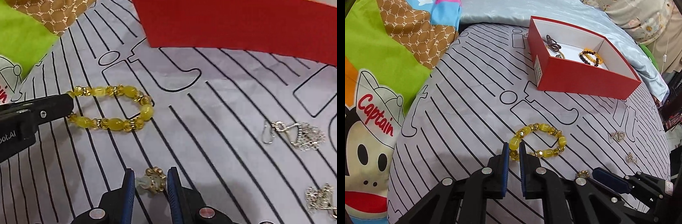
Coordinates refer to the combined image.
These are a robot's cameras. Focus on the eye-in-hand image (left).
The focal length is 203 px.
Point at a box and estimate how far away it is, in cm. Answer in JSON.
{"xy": [252, 20], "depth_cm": 13.8}
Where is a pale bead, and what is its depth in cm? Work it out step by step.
Position in the image: (152, 182)
Edges: (150, 192), (151, 167)
Span in the image = √((151 − 150)² + (192 − 167)²) = 25 px
Actual span ≈ 1.8 cm
Depth = focal length × actual span / span in the image = 203 × 1.8 / 25 = 14.6 cm
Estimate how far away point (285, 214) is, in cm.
10.0
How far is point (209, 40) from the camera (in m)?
0.178
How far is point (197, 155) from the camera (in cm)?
14.0
